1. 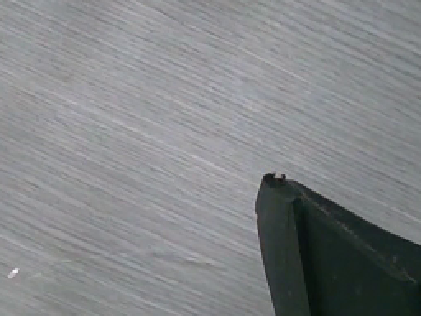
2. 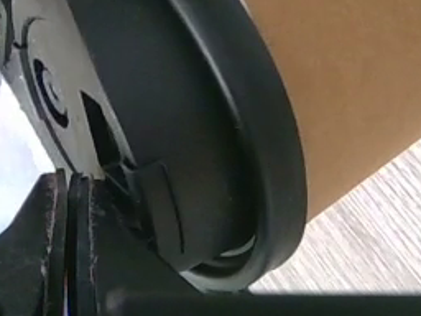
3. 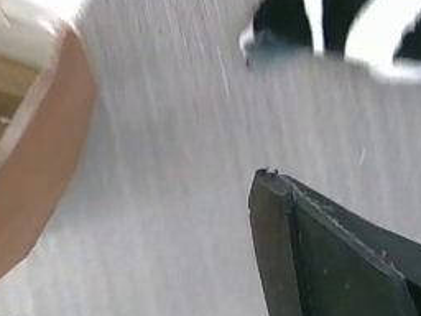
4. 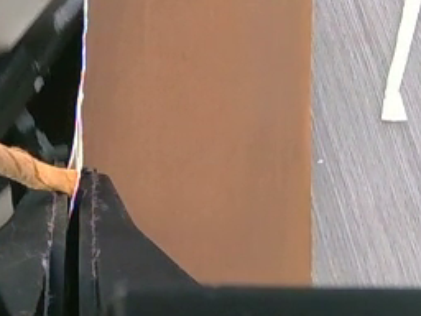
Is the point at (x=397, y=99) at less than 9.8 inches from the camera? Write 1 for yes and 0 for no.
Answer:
0
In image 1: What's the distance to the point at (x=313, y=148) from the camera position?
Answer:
11.3 inches.
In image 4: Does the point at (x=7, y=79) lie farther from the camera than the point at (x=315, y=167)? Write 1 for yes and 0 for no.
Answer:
0
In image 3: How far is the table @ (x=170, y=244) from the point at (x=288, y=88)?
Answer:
5.5 inches
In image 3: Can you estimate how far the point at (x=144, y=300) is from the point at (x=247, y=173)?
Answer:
It's about 4.6 inches.
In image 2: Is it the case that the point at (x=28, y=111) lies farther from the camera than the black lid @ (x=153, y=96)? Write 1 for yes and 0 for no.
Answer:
1
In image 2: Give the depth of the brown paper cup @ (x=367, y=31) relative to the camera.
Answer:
It's 4.9 inches away.
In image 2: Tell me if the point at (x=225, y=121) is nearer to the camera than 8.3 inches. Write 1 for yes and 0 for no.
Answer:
1
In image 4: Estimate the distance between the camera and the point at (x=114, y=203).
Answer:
Approximately 4.7 inches.
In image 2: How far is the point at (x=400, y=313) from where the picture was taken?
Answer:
1.5 inches.
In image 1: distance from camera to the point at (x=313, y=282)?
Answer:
The camera is 4.9 inches from the point at (x=313, y=282).
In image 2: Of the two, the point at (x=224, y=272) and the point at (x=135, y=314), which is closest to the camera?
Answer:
That would be the point at (x=135, y=314).
